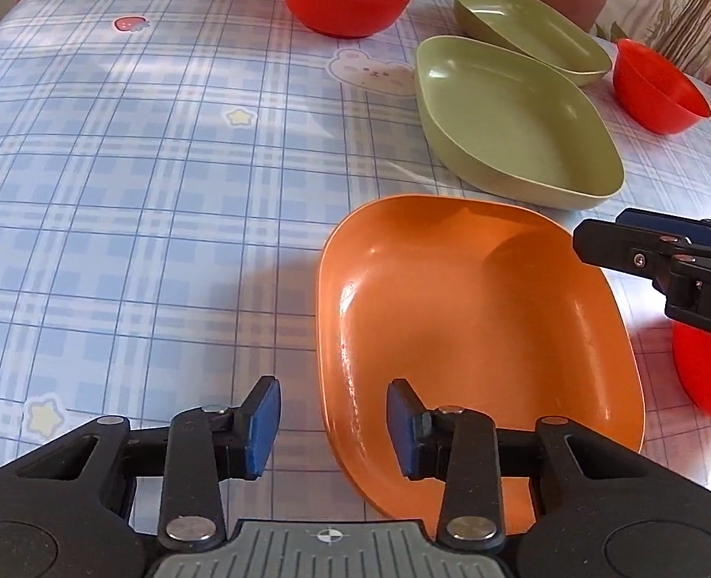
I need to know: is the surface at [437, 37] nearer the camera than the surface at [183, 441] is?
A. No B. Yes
A
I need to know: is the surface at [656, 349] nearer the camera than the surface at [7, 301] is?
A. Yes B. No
B
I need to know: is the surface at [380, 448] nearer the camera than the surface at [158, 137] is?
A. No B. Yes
B
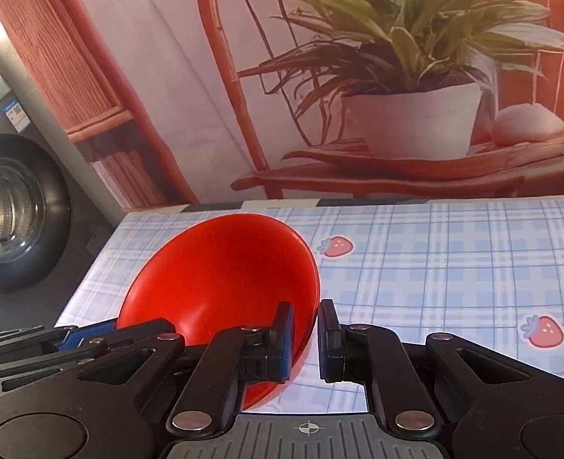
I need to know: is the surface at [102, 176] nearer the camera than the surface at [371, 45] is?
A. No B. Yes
A
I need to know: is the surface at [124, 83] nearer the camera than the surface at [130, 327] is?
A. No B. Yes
A
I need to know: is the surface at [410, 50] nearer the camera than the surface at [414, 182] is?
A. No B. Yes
B
